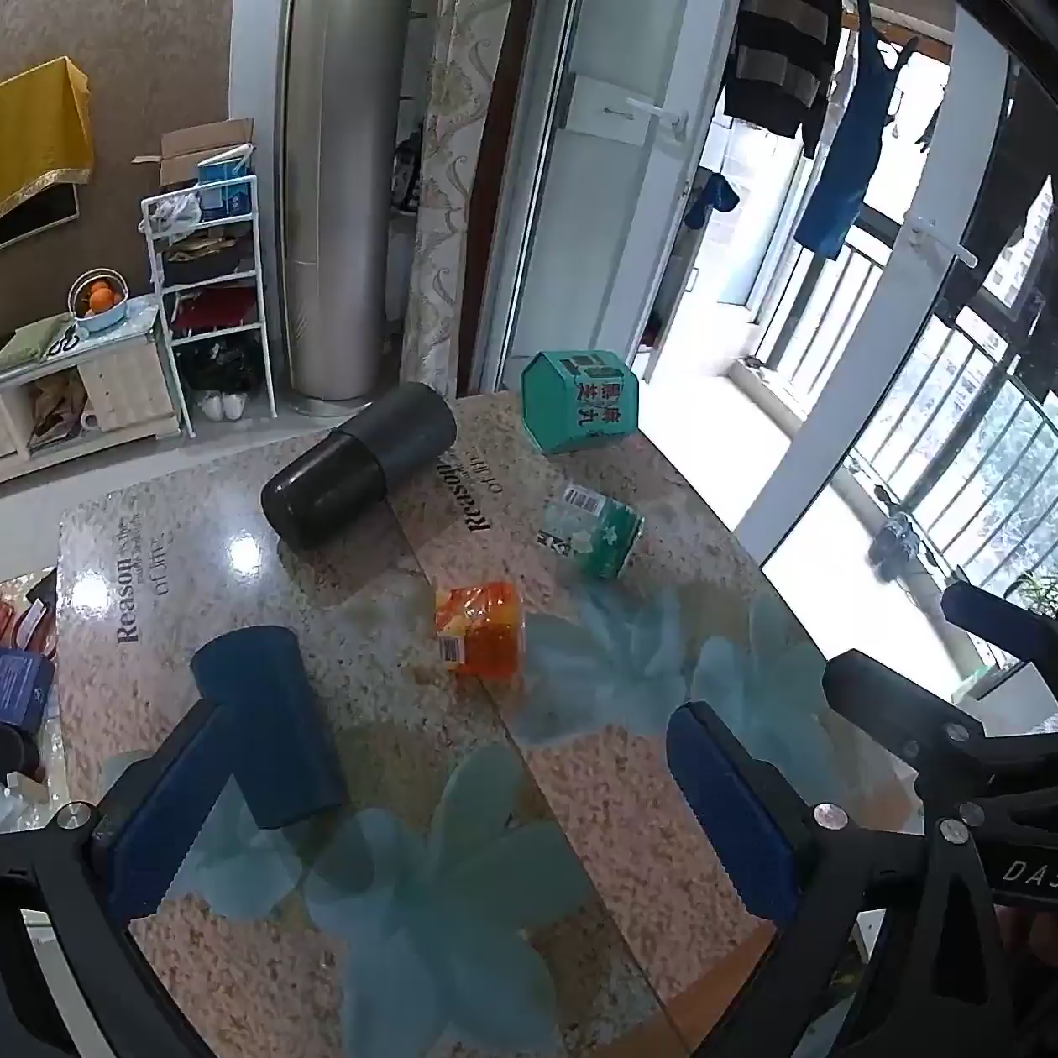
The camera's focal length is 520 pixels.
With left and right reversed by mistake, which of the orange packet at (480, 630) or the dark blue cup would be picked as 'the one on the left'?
the orange packet
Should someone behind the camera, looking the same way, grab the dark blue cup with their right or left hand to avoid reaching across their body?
left
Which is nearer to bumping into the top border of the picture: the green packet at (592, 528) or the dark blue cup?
the green packet
